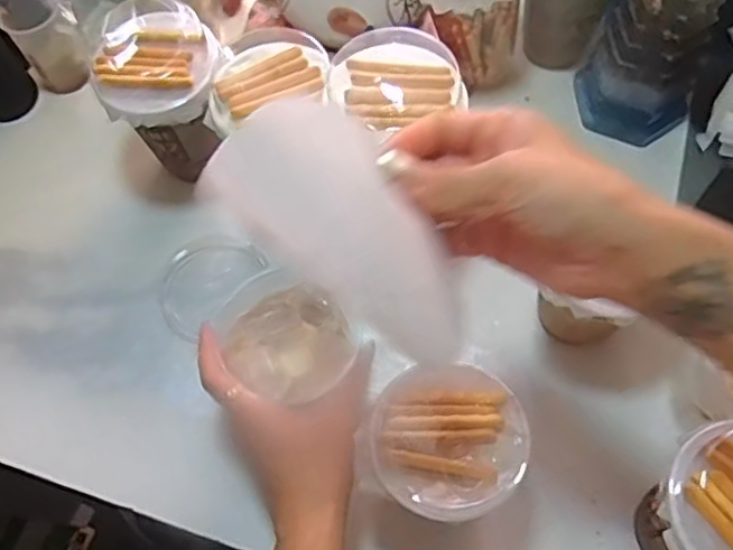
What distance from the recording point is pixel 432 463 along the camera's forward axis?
390mm

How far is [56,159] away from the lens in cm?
58.7

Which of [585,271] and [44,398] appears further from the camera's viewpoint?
[44,398]

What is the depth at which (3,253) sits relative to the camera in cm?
56.9

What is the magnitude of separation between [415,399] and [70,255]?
1.076ft

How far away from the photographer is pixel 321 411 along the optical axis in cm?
41.6

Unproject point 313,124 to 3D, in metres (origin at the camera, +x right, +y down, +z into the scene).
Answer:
(-0.020, -0.058, 0.267)

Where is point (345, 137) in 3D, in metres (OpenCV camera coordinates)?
(-0.008, -0.056, 0.281)

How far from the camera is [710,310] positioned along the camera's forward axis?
279 mm

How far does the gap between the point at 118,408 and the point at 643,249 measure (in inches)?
15.76

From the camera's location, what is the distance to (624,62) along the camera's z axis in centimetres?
53.9

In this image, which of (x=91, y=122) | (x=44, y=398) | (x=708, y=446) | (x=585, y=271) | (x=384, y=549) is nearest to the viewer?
(x=585, y=271)

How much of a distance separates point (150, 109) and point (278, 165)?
0.889 ft

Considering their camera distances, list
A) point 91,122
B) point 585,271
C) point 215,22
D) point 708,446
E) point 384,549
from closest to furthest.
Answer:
point 585,271 < point 708,446 < point 384,549 < point 91,122 < point 215,22

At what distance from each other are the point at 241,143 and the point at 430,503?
0.233 m

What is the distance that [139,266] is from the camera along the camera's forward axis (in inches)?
22.03

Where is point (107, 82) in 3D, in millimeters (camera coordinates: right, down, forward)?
(-181, -134, 482)

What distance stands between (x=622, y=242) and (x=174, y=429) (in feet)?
1.193

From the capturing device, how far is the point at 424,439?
394 millimetres

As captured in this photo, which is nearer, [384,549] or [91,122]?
[384,549]

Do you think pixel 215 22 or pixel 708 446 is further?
pixel 215 22

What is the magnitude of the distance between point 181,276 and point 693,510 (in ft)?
1.285

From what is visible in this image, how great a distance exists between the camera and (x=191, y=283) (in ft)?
1.814
